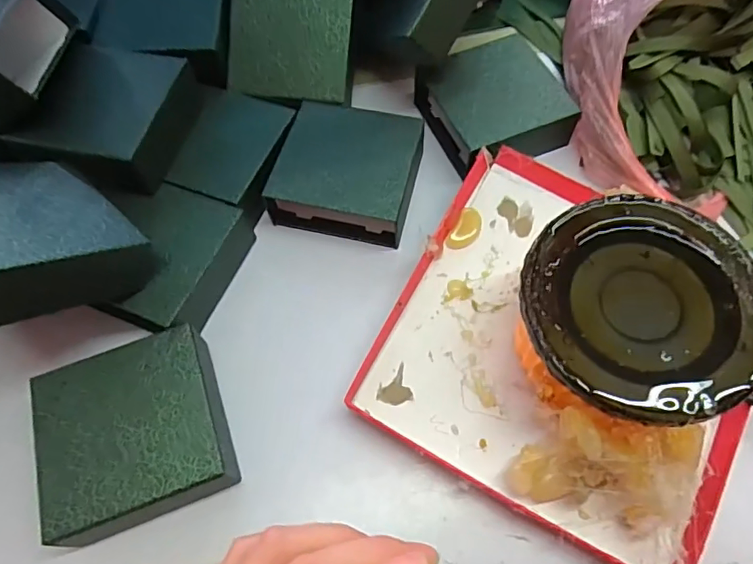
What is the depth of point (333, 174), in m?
0.354
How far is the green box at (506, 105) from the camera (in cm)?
40.1
